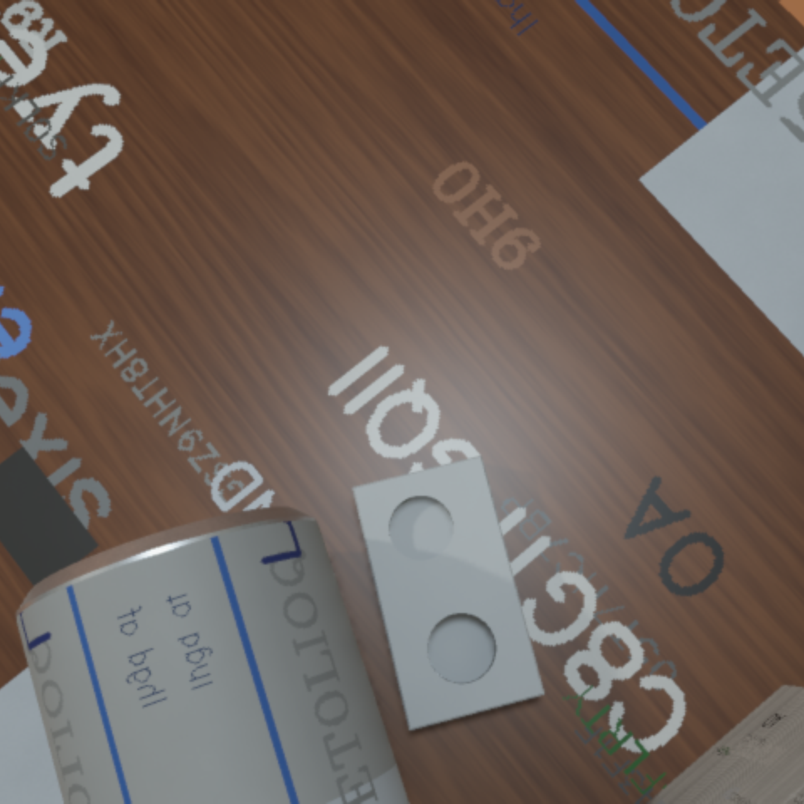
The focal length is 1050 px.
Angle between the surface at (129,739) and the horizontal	18 degrees
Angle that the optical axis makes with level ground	77 degrees
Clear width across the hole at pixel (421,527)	1.8 cm
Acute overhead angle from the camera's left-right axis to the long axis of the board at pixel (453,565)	76 degrees
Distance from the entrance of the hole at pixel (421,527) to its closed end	0.5 cm
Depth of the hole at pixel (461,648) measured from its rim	0.9 cm
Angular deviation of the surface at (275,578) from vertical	46 degrees
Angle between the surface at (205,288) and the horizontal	0 degrees
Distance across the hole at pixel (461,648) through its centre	1.9 cm
